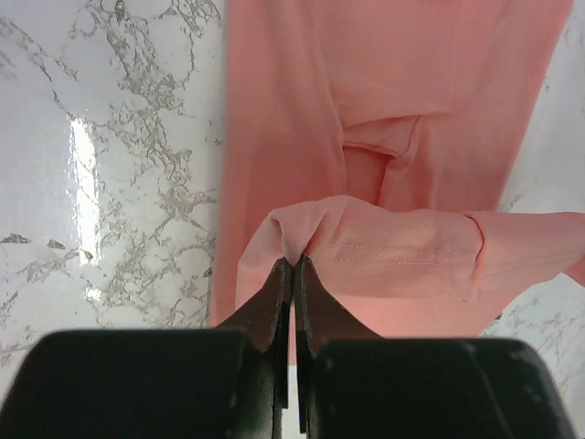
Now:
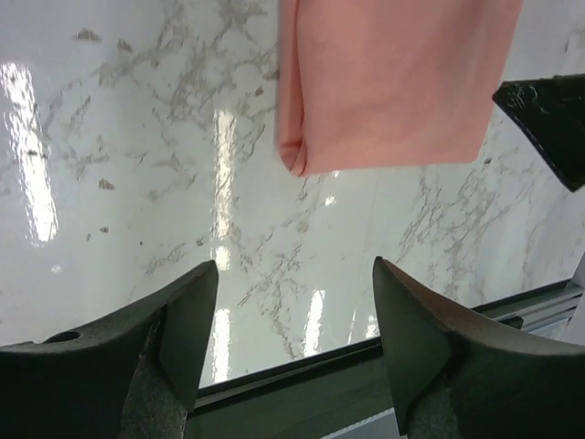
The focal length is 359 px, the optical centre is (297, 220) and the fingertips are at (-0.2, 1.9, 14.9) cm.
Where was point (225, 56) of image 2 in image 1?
[168, 244]
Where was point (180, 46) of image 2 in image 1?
[117, 239]
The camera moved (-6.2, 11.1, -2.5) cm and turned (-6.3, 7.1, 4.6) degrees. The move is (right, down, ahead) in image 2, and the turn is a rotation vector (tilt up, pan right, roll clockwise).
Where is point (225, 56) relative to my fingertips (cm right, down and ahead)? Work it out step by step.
Same point in image 1: (168, 244)
Lens distortion: small
Corrected for the turn = (168, 244) rotated by (6.3, -7.1, -4.6) degrees = (117, 217)
Disparity in y = 217 - 56 = 161 px
Pixels from centre = 217 - 220 = -3 px
Depth = (focal length * move down - pixels from centre * move ahead) / disparity = (359 * 11.1 - (-3) * (-2.5)) / 161 = (3984.9 - 7.5) / 161 = 3977.4 / 161 = 24.7 cm
Right of the camera = (x - centre x) * depth / focal length = (225 - 297) * 24.7 / 359 = -5.0 cm
Down from the camera = (y - centre y) * depth / focal length = (56 - 220) * 24.7 / 359 = -11.3 cm
From the fingertips = (right, down, depth) - fingertips = (-5.0, -11.3, 24.7) - (-0.2, 1.9, 14.9) = (-4.8, -13.2, 9.8) cm
Between the fingers? no
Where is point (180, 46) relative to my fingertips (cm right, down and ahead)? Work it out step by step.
Same point in image 1: (117, 239)
Lens distortion: small
Corrected for the turn = (117, 239) rotated by (6.3, -7.1, -4.6) degrees = (58, 217)
Disparity in y = 217 - 46 = 171 px
Pixels from centre = 217 - 220 = -3 px
Depth = (focal length * move down - pixels from centre * move ahead) / disparity = (359 * 11.1 - (-3) * (-2.5)) / 171 = (3984.9 - 7.5) / 171 = 3977.4 / 171 = 23.3 cm
Right of the camera ≈ -7.6 cm
Down from the camera ≈ -11.4 cm
From the fingertips = (right, down, depth) - fingertips = (-7.6, -11.4, 23.3) - (-0.2, 1.9, 14.9) = (-7.4, -13.3, 8.4) cm
Between the fingers? no
